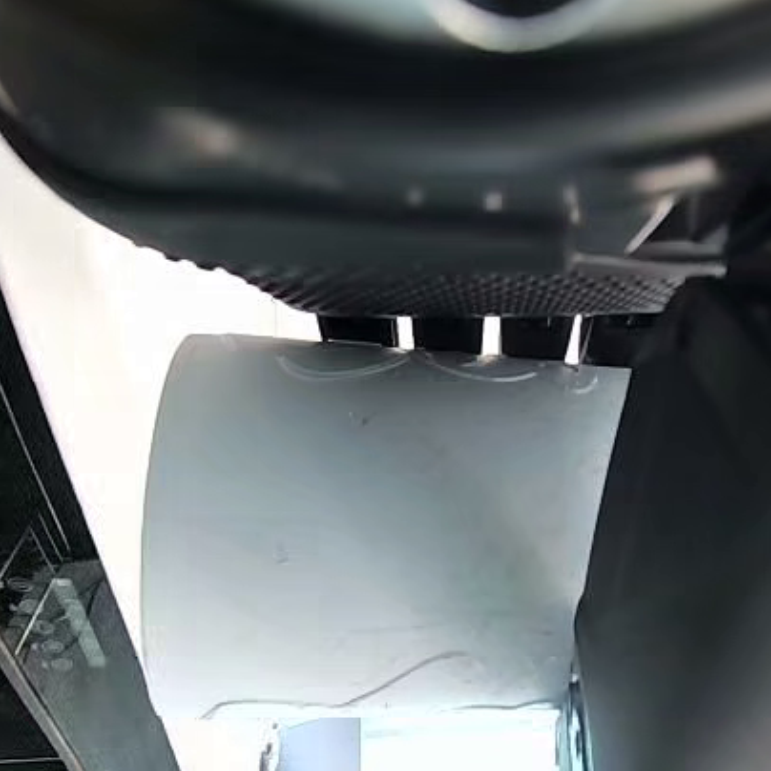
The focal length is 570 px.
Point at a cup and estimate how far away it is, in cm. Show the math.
Location: (365, 537)
Edge pixels: (367, 707), (392, 351)
Apparent size = sqrt((392 - 367)^2 + (707 - 351)^2) = 357 px
Physical size: about 5.4 cm
Depth = focal length * physical size / apparent size = 570 * 5.4 / 357 = 8.6 cm
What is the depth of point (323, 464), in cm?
8.4
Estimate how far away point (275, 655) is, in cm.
8.2
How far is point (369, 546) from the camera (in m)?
0.082
